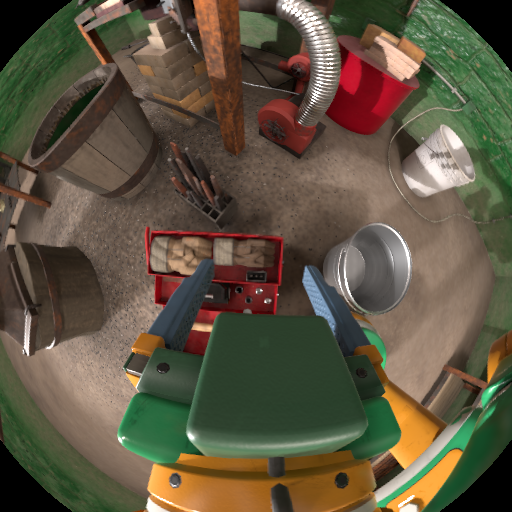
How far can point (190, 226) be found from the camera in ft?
2.40

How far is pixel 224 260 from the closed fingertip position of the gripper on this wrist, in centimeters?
35.5

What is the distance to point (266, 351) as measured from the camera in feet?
0.12

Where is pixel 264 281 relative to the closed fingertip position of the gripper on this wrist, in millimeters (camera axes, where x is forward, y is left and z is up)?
(346, -20, -56)

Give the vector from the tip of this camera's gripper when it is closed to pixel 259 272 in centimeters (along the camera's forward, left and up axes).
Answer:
(38.6, -0.7, -3.5)

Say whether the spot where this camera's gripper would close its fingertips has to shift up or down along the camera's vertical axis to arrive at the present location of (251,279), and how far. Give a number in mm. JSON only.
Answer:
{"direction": "down", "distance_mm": 54}

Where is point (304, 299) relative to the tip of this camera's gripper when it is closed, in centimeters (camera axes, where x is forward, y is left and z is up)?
(55.2, -18.9, -15.8)

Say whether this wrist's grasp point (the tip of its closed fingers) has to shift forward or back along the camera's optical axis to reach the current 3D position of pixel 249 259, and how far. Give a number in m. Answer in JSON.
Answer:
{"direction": "forward", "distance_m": 0.329}

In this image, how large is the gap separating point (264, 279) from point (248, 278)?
0.05 meters

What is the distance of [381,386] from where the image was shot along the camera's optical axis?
4.3 cm

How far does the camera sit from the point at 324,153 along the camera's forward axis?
2.509 feet

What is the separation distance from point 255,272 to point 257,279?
2.1 cm

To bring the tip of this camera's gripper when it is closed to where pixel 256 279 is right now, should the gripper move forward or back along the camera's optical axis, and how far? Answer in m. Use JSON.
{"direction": "forward", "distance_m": 0.383}

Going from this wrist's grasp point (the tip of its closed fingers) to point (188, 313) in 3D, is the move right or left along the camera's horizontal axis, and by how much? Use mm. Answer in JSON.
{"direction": "left", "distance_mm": 40}

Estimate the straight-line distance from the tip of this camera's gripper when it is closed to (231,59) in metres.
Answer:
0.52

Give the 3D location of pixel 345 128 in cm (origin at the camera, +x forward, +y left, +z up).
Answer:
(78.0, -48.1, 68.5)

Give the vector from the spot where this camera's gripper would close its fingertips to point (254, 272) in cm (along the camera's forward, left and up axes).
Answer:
(38.6, 0.7, -3.5)

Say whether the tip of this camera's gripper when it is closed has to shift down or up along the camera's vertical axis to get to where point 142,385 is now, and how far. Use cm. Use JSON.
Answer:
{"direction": "down", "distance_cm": 2.6}

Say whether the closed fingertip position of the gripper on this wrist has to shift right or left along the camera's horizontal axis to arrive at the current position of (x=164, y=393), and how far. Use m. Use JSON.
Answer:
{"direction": "left", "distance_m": 0.030}
